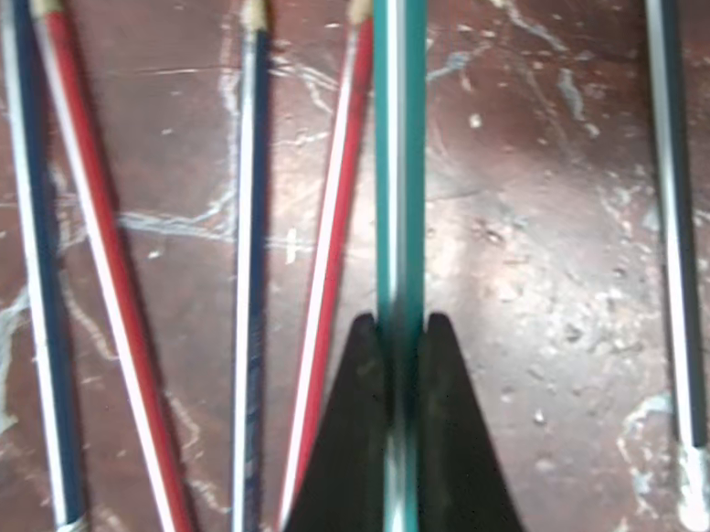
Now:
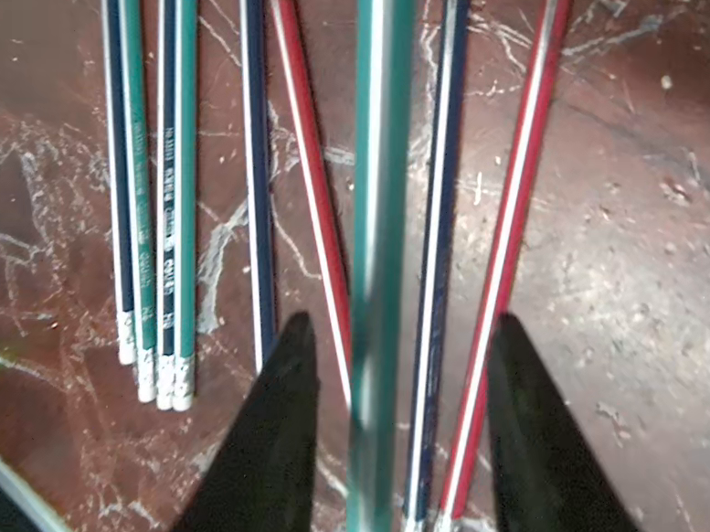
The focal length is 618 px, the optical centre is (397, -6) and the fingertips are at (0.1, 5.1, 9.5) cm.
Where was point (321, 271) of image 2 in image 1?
[121, 352]
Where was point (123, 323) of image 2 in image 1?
out of view
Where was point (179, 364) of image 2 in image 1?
out of view
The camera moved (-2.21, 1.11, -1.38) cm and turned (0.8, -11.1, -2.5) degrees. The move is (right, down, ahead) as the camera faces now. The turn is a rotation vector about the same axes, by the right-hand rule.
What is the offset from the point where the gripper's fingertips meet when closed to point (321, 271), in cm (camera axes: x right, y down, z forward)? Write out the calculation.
Same point in image 1: (121, 352)
Lens distortion: small
Without the rotation = (121, 352) rotated by (-0.8, 11.1, 2.5) degrees = (239, 330)
Shift in x = 239 − 321 = -82 px
Pixels from centre = 239 − 397 = -158 px
Depth = (focal length × move right − pixels from centre × move ahead) ÷ shift = (618 × (-2.21) − (-158) × (-1.38)) ÷ (-82) = (-1365.78 − 218.04) ÷ (-82) = -1583.82 ÷ (-82) = 19.3 cm
Right of the camera ≈ -2.4 cm
Down from the camera ≈ 8.1 cm
From the fingertips = (right, down, depth) − fingertips = (-2.4, 8.1, 19.3) − (0.1, 5.1, 9.5) = (-2.5, 3.0, 9.8) cm
Would the fingertips close on that exact spot? no
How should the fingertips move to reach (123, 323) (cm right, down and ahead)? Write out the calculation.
Same point in image 1: out of view, so can't triangulate
Estimated depth ≈ 23.3 cm
Right of the camera ≈ -10.3 cm
Down from the camera ≈ 11.6 cm
From the fingertips = (right, down, depth) − fingertips = (-10.3, 11.6, 23.3) − (0.1, 5.1, 9.5) = (-10.4, 6.5, 13.8) cm
Would the fingertips close on that exact spot? no
